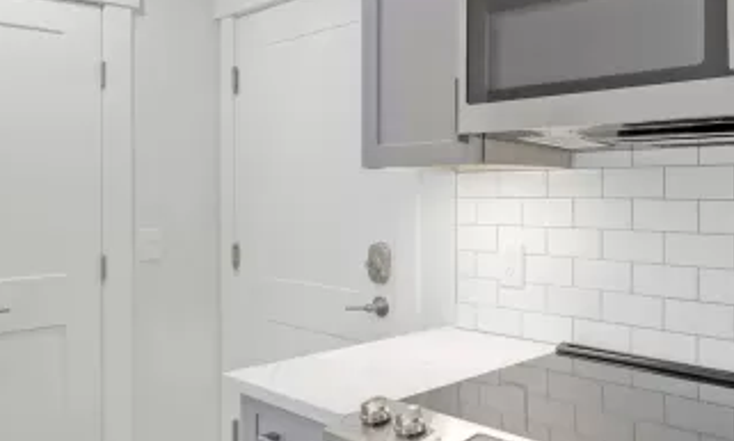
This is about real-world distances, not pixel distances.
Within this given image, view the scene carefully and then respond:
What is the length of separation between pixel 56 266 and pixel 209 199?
0.65 m

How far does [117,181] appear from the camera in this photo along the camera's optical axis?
305 centimetres

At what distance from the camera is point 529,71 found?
4.63 ft

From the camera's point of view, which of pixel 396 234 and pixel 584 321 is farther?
pixel 396 234

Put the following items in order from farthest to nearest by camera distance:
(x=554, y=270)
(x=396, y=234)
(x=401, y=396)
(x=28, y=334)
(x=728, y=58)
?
(x=28, y=334) > (x=396, y=234) > (x=554, y=270) > (x=401, y=396) > (x=728, y=58)

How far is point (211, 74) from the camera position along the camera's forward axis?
3.29 meters

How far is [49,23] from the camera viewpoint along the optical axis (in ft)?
9.46

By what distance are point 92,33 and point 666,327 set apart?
2.37m

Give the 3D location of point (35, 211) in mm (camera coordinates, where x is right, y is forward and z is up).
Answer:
(-1177, 2883, 39)

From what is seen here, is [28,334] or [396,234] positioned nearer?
[396,234]

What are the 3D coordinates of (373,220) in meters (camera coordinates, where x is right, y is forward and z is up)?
(0.04, 2.52, 0.00)

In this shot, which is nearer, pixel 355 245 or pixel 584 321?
pixel 584 321

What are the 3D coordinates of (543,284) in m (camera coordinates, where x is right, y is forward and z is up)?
(0.48, 1.94, -0.17)

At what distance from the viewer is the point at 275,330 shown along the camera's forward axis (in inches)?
120

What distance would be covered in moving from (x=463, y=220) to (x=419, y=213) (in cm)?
20

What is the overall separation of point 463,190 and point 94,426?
181 cm

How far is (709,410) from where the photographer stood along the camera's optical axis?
4.47 feet

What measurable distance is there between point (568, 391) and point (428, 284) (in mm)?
820

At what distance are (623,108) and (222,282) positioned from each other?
2414 mm

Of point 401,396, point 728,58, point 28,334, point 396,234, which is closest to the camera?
point 728,58

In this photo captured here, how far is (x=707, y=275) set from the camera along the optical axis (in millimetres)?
1581

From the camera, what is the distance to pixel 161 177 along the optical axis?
3.17m

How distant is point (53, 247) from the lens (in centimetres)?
293
